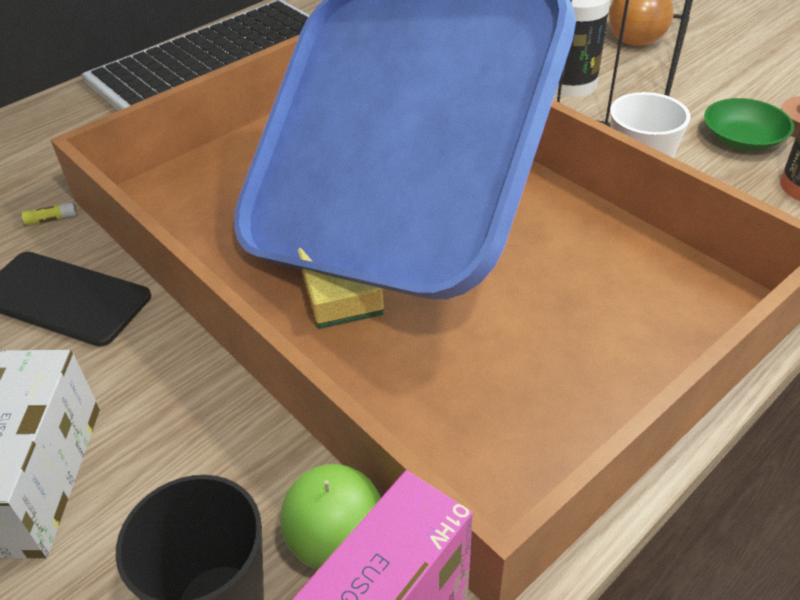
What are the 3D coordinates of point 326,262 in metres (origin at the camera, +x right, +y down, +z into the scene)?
(-0.064, -0.032, 0.697)

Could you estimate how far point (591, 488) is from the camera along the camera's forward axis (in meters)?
0.507

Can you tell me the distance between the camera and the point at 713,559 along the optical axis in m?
1.364

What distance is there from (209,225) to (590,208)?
37.8 cm

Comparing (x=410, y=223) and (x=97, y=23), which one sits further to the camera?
(x=97, y=23)

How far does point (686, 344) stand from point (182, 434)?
41.3 cm

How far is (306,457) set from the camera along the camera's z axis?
1.981 feet

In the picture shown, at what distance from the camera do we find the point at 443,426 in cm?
61.6

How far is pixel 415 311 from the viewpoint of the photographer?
0.705 m

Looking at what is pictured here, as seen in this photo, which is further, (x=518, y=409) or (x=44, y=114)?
(x=44, y=114)

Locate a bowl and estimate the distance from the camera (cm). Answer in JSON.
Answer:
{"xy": [748, 123], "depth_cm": 89.4}

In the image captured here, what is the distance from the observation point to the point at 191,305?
27.42 inches

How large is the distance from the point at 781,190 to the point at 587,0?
11.31 inches

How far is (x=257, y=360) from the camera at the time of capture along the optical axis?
63.0cm

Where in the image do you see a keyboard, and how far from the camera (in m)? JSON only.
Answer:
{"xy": [194, 54], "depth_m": 1.021}

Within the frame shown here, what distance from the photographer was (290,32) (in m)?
1.055

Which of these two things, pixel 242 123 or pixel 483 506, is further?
pixel 242 123

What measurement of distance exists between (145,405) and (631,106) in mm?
543

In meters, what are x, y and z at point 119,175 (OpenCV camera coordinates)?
(-0.295, -0.131, 0.847)
